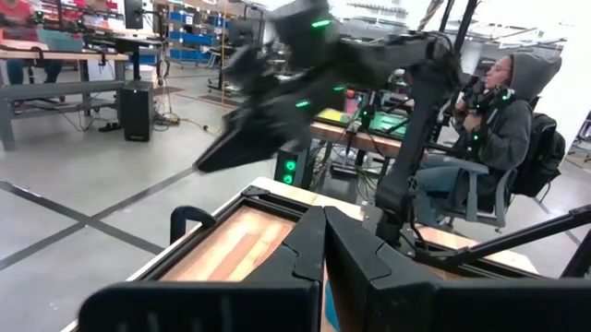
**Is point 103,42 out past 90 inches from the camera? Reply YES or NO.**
YES.

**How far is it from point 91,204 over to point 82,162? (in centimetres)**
78.7 centimetres.

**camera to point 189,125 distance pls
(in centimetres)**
417.0 centimetres.

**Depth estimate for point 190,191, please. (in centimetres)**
255.8 centimetres.

